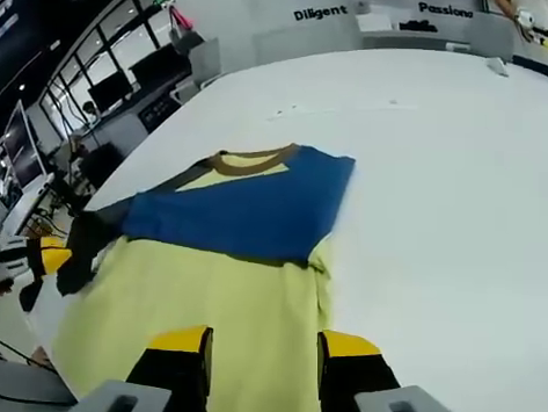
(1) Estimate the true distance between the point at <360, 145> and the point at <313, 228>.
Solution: ~166 millimeters
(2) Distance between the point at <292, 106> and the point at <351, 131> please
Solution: ~186 millimeters
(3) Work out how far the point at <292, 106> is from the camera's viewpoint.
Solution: ~493 millimeters
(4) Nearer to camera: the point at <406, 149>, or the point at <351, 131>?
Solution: The point at <406, 149>
